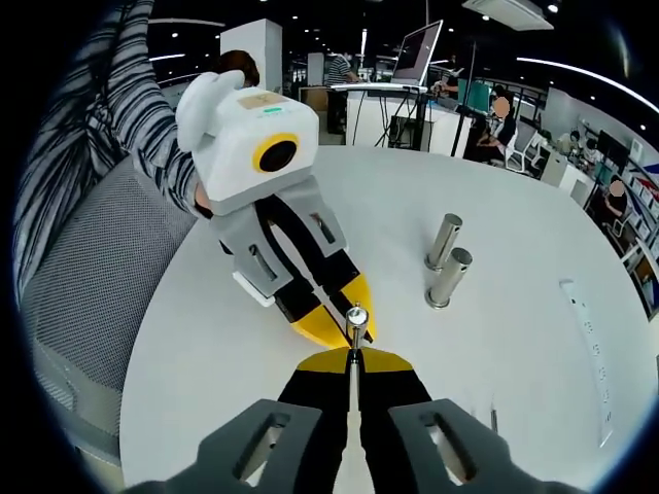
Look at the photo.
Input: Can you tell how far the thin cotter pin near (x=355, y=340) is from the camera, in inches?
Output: 4.9 inches
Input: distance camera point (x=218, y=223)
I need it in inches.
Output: 4.8 inches
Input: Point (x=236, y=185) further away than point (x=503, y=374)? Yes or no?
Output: no
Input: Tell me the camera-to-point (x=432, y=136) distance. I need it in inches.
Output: 67.1 inches
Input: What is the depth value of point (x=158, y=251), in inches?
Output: 9.0 inches
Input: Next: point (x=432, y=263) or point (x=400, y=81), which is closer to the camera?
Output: point (x=432, y=263)
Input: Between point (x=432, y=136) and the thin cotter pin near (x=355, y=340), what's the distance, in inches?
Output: 83.4 inches
